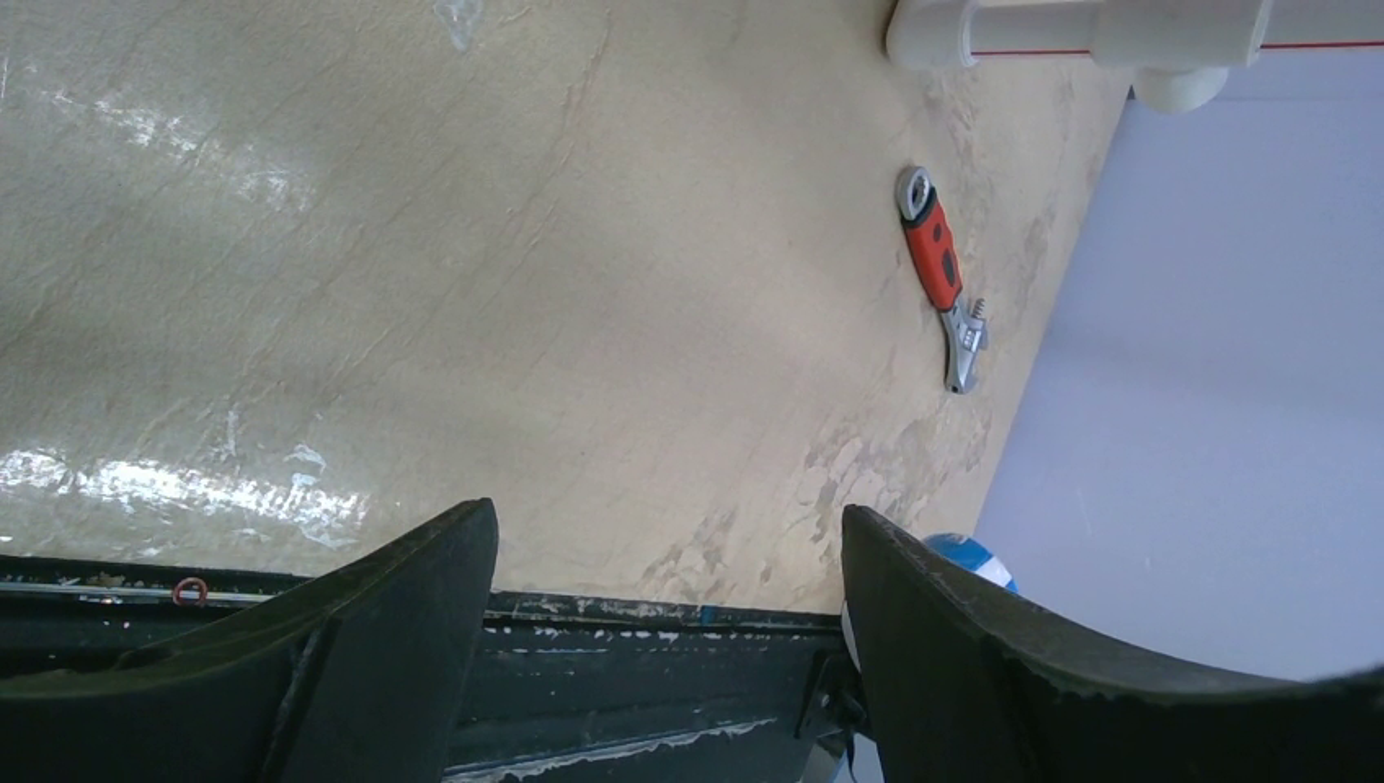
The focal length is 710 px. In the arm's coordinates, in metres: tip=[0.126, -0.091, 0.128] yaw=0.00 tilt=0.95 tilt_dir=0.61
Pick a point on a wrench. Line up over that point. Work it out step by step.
Wrench: pixel (919, 207)
Going straight down, the gripper lands at: (380, 377)
Gap right in the picture: about 0.366 m
Gap up in the picture: about 0.030 m
Picture right, in the arm's axes = (cos(yaw), sin(yaw)) = (cos(0.00), sin(0.00)) = (1.000, 0.000)
Picture up, in the arm's axes = (-sin(yaw), cos(yaw)) = (0.000, 1.000)
Move = gap right * picture right + gap up * picture up = 0.366 * (1.000, 0.000) + 0.030 * (0.000, 1.000) = (0.366, 0.030) m
Goal = tip + move = (0.126, -0.091) + (0.366, 0.030) = (0.492, -0.061) m
Length of the move = sqrt(0.366^2 + 0.030^2) = 0.367 m
Lined up before moving (within 0.02 m)? 0.367 >= 0.02, so no
